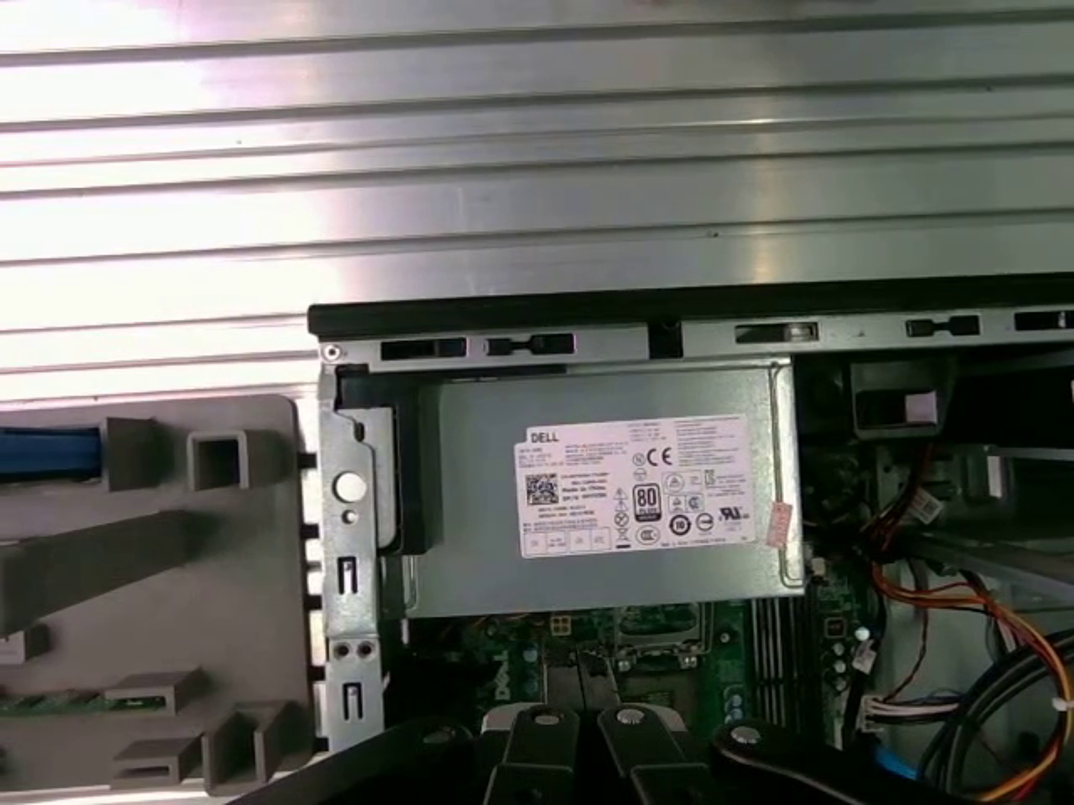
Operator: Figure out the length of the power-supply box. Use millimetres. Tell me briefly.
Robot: Roughly 117mm at its longest.
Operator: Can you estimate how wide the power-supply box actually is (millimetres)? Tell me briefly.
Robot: Probably around 76mm.
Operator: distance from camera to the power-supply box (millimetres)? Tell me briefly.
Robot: Estimated at 216mm.
